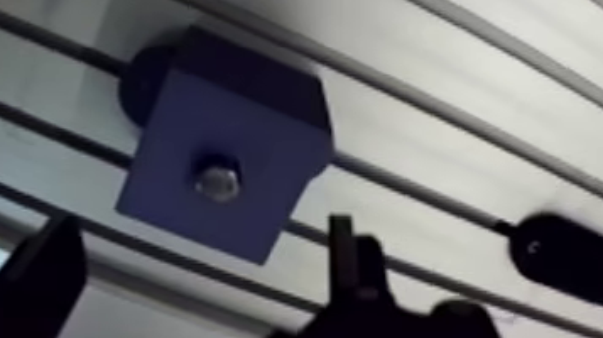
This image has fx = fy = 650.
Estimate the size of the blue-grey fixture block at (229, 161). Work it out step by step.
True span: about 9.4 cm
Endpoints: (200, 240), (268, 59)
Span in the image = sqrt((268 - 200)^2 + (240 - 59)^2) = 193 px
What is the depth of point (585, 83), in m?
0.36
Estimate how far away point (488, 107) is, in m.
0.35
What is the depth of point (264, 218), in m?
0.29
